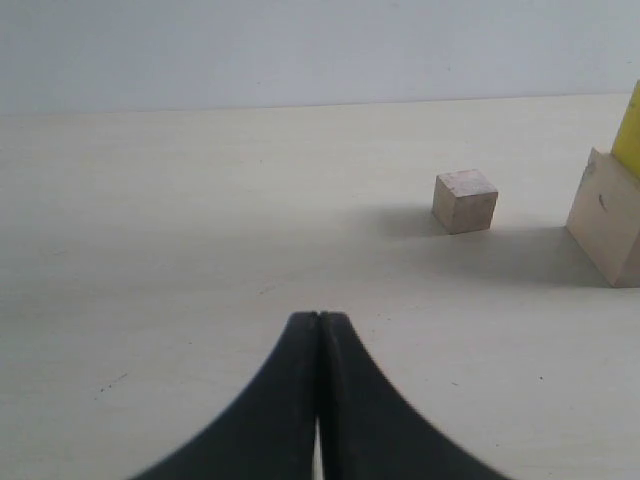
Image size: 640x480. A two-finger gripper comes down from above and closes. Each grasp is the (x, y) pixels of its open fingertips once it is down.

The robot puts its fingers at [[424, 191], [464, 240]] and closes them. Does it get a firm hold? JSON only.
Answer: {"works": true}

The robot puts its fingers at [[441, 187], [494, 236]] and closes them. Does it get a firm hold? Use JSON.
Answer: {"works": true}

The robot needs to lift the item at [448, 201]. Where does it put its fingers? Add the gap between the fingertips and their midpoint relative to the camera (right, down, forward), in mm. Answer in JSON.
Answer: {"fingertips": [[419, 213], [503, 208]], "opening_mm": 77, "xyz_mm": [130, -6, 448]}

